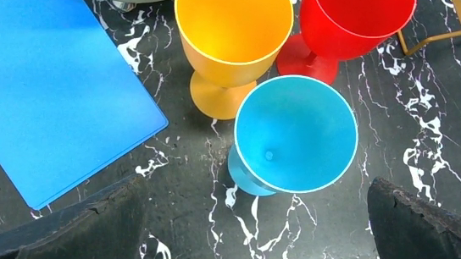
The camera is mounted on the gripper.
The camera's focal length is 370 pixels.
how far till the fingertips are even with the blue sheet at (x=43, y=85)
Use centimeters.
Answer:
20
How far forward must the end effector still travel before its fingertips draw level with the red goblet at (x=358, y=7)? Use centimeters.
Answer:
23
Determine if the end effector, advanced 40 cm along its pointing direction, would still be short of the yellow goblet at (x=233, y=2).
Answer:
Nope.
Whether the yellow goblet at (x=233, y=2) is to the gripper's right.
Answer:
Nope.
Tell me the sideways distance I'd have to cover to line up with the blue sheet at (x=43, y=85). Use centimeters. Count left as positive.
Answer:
+23
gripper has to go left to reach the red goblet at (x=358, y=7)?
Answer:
Nope.
